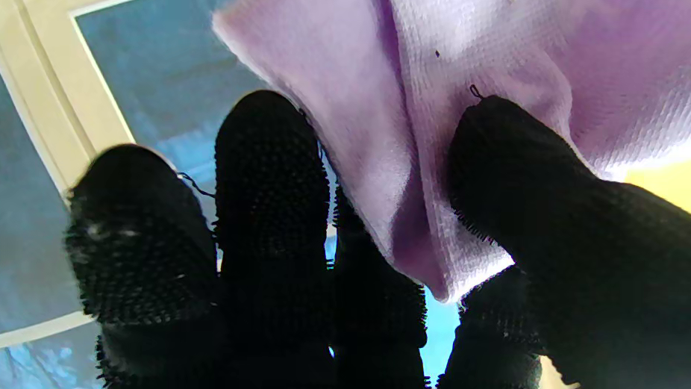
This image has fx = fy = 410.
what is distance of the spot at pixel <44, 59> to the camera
approximately 12.5 in
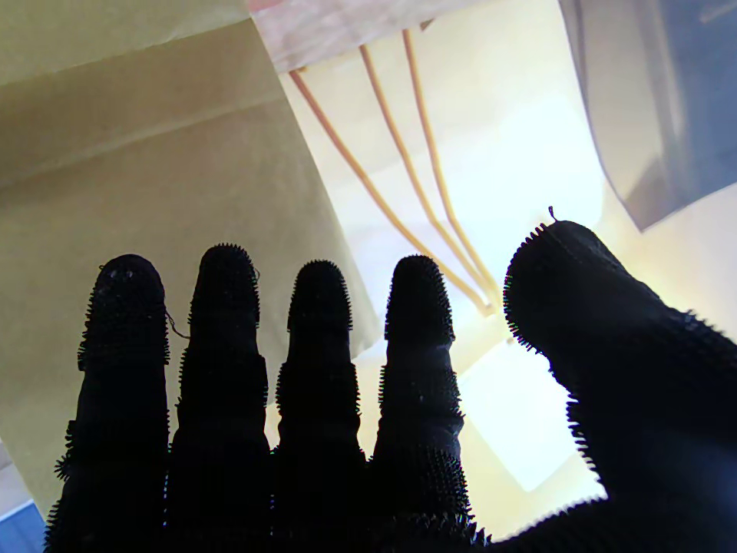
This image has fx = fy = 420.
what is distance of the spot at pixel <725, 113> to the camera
approximately 29.9 in
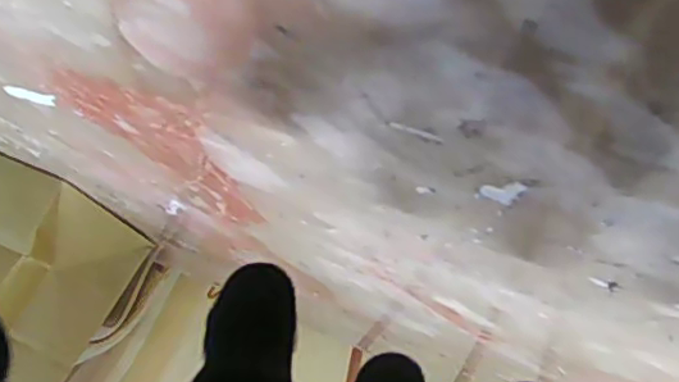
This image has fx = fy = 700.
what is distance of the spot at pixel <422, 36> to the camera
approximately 4.6 in
